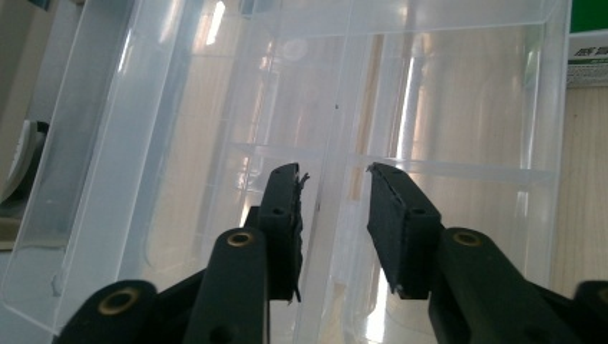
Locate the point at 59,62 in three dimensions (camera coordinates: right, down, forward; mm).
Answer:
(-1212, -540, 1525)

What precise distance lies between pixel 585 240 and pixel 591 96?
0.110m

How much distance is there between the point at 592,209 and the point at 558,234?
2.9 cm

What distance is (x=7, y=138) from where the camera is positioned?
98.1cm

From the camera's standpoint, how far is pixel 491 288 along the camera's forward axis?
2.32 inches

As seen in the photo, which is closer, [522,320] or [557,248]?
[522,320]

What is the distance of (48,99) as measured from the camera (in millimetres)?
1507

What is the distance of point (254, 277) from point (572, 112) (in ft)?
0.959

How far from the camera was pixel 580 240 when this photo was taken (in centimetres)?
22.7

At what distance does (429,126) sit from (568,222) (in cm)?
12.6

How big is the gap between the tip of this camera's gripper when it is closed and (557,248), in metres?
0.220

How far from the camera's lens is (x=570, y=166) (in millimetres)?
237

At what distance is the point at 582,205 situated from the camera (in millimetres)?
230

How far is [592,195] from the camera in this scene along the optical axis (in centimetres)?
22.9

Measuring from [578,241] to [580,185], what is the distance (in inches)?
1.64

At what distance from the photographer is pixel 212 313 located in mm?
54

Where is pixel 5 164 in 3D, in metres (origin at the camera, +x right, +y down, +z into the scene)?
(-0.951, -0.023, 0.981)

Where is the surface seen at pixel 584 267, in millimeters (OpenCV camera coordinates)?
(202, 69, 223)

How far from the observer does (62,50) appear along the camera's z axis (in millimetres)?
1535

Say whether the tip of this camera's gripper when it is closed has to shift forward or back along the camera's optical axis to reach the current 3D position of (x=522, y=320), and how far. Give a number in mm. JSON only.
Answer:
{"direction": "back", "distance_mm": 62}

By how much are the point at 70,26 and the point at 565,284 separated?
6.760ft
